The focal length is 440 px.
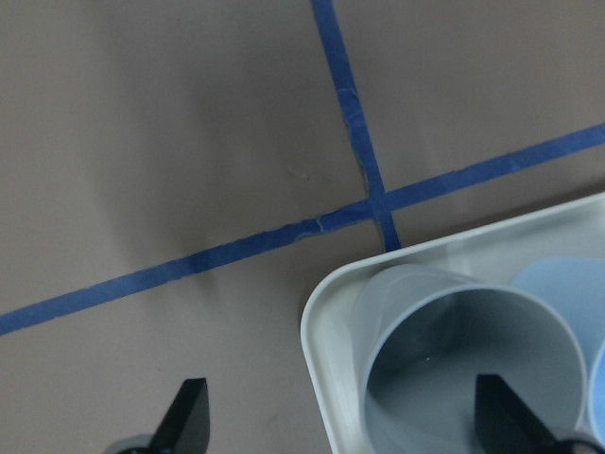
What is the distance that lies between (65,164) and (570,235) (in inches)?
9.88

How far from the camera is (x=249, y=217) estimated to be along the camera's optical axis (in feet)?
0.706

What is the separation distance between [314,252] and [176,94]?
0.100 m

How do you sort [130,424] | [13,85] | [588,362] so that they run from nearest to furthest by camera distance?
[588,362] < [13,85] < [130,424]

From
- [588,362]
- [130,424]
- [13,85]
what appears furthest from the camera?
[130,424]

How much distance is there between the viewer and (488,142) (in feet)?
0.719

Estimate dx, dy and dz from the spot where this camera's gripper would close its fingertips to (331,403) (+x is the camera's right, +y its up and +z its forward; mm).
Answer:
(1, -32, 64)

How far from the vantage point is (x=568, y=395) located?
0.147 metres

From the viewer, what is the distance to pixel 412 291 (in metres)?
0.198

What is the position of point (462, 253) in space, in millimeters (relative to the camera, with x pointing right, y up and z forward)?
(79, -13, 220)

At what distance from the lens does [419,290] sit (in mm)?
197

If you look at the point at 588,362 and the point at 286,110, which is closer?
the point at 588,362

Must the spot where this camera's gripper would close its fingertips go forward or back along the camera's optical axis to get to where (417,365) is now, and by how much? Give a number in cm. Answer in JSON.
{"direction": "forward", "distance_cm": 6.0}

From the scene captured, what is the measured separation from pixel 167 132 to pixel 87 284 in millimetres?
83

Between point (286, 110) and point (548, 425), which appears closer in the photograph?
point (548, 425)

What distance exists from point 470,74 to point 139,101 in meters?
0.160

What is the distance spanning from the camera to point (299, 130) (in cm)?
21.2

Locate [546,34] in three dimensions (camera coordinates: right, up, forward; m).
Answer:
(0.119, 0.096, 0.215)

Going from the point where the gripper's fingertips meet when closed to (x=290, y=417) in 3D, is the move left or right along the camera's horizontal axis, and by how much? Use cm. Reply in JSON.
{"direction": "left", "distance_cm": 2.0}

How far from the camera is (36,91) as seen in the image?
20.2cm

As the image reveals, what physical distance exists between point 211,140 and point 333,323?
108 millimetres

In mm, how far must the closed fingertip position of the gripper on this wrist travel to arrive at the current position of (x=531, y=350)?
75

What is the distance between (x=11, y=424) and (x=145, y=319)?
0.087m

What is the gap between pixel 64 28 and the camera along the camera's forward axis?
0.655 feet

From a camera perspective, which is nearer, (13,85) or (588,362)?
(588,362)

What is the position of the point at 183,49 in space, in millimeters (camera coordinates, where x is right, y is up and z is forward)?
(-57, 84, 204)

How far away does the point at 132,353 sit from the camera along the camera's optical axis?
0.219 m
